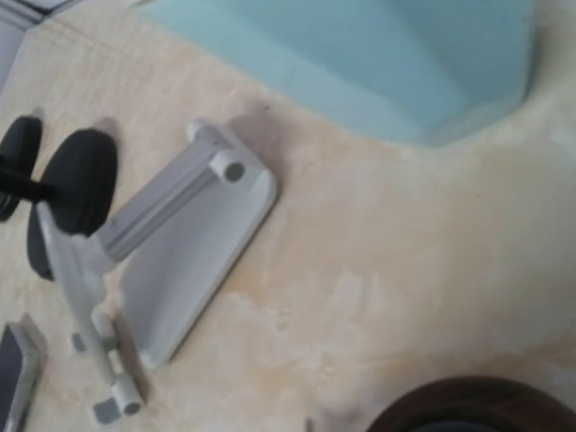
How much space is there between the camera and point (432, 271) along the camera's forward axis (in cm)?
16.8

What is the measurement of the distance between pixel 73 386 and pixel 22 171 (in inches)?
10.07

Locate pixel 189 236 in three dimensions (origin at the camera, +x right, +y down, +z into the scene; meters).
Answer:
(-0.046, 0.010, 0.251)

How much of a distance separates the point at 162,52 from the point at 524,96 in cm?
26.2

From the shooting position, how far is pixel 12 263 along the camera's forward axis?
459 mm

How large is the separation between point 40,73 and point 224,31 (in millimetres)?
561

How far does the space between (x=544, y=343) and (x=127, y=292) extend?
0.213 metres

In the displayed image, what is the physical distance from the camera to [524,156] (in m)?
0.156

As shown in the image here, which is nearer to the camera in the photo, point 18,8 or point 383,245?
point 383,245

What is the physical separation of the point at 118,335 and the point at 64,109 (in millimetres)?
271

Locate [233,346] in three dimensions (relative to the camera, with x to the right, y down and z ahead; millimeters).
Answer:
(-23, 54, 221)

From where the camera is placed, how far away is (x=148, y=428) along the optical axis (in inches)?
9.75

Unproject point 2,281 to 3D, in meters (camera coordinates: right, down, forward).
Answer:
(-0.262, 0.060, 0.466)

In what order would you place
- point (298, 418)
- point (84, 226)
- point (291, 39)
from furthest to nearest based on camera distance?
1. point (84, 226)
2. point (298, 418)
3. point (291, 39)

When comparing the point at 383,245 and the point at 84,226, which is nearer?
the point at 383,245

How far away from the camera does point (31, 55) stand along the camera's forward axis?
0.652 metres

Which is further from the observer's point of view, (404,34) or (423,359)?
(423,359)

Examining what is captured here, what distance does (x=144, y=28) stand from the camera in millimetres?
394

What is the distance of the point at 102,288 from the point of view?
231 millimetres

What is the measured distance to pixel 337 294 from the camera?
7.55 inches

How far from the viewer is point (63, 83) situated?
50.3 centimetres

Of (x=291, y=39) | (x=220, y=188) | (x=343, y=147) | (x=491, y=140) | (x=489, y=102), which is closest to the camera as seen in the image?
(x=291, y=39)

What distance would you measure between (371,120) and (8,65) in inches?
31.21
